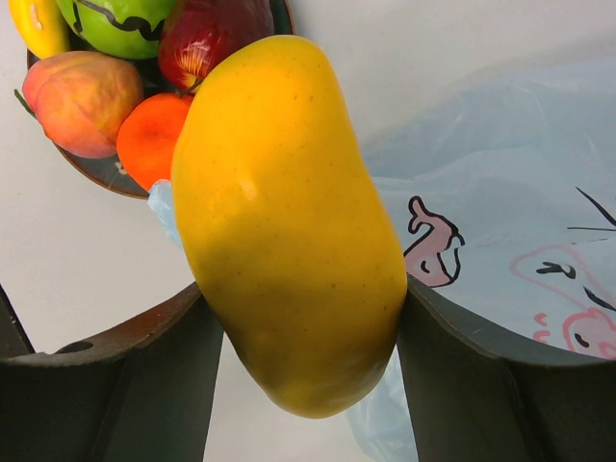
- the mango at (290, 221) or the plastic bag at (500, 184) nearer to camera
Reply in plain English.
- Closer: the mango
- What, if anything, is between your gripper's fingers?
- Your gripper is holding a yellow, mango-like fruit.
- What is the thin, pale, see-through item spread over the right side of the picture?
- A plastic bag with printed drawings
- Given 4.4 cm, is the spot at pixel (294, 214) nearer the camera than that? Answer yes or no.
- no
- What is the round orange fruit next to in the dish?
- The orange fruit is next to a fuzzy, peach-like fruit and a dark red one.
